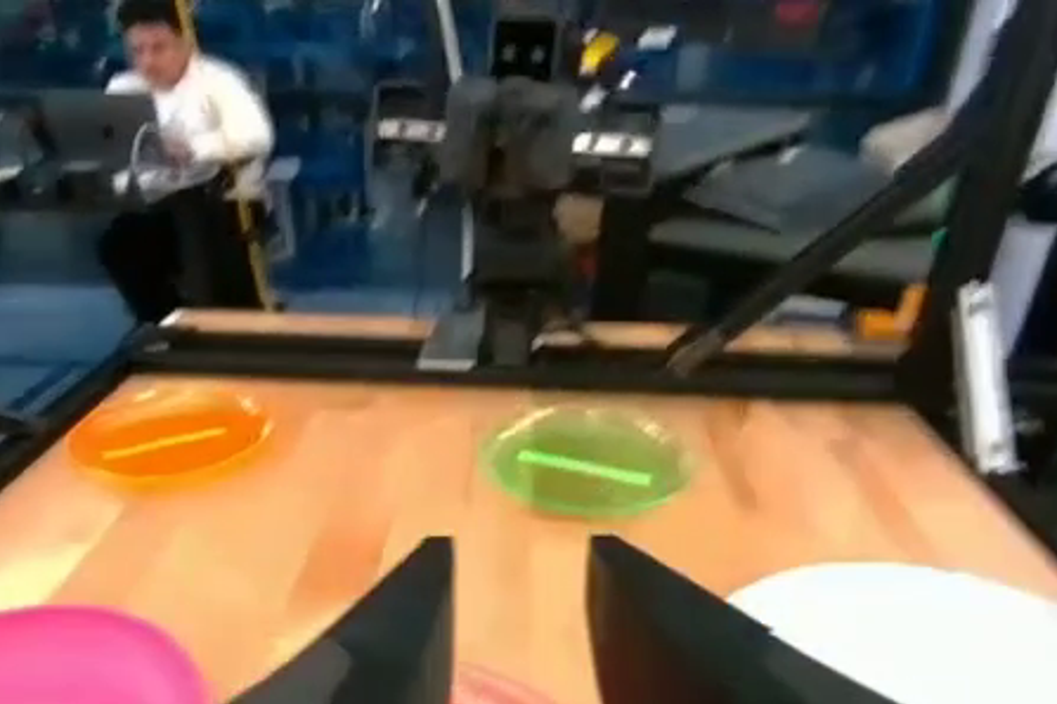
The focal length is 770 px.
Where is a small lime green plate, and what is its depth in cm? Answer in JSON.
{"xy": [585, 461], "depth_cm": 58.3}
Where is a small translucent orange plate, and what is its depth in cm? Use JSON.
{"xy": [164, 438], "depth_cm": 61.6}
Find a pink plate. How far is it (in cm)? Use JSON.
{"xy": [31, 662], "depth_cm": 38.7}
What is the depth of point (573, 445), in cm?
60.5
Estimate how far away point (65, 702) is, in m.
0.373
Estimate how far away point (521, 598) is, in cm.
45.0
